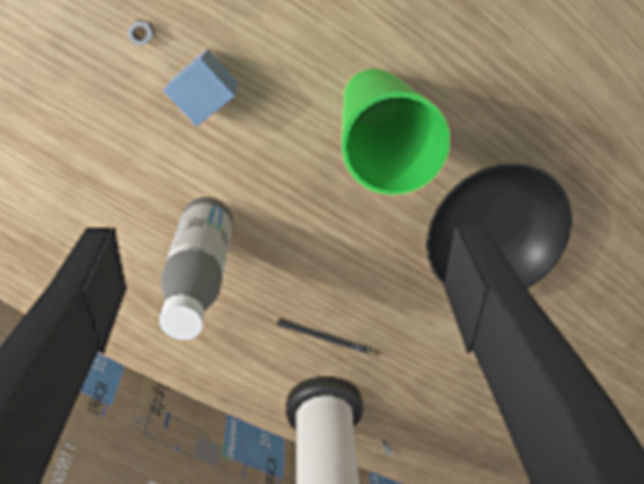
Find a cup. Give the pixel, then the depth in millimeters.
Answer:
[392,135], 450 millimeters

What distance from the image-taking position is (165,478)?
84.8 cm

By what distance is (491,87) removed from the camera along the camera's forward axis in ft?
1.521

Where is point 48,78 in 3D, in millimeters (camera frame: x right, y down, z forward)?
(-236, -142, 437)

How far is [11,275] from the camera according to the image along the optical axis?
539 mm

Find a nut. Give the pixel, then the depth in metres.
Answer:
(132,33), 0.417 metres

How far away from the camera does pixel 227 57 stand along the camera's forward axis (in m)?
0.440

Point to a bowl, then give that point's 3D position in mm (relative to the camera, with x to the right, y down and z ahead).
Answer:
(511, 214), at (182, -25, 524)

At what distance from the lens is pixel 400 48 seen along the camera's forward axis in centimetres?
44.4

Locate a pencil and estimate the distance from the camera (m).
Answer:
(327, 338), 0.584 m

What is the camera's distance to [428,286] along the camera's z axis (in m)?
0.567

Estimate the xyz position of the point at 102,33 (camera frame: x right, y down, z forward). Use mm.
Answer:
(-180, -173, 422)

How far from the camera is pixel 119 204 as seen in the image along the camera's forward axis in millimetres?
503

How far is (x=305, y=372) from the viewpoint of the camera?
0.621 metres

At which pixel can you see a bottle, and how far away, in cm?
[195, 266], 41.0 cm

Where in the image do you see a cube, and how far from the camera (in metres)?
(202, 87), 0.413 metres
